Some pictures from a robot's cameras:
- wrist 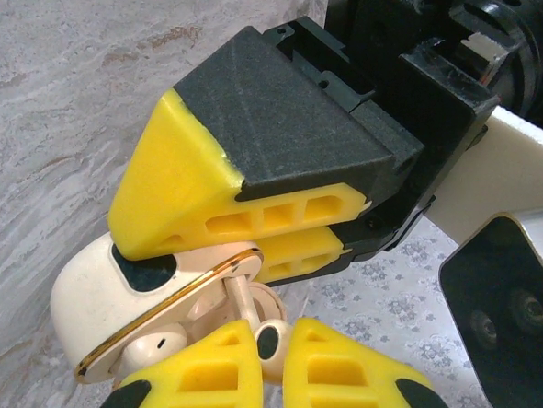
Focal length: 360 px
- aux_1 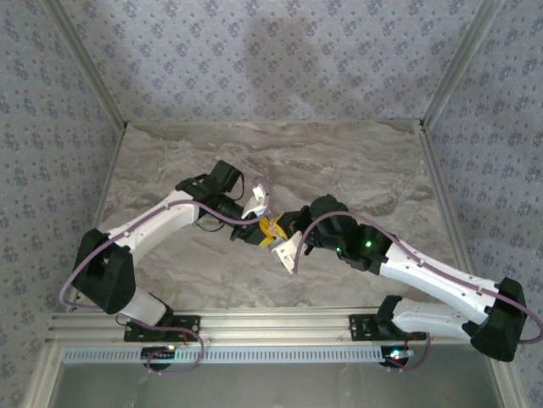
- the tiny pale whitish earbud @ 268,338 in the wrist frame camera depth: 8.4 cm
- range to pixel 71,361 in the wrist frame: 8.1 cm
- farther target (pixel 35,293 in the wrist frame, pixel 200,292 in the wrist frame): pixel 35,293 in the wrist frame
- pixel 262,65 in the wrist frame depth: 9.4 cm
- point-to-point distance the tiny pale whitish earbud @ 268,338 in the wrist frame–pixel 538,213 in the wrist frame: 6.6 cm
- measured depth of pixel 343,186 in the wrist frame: 8.3 cm
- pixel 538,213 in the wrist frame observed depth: 7.8 cm
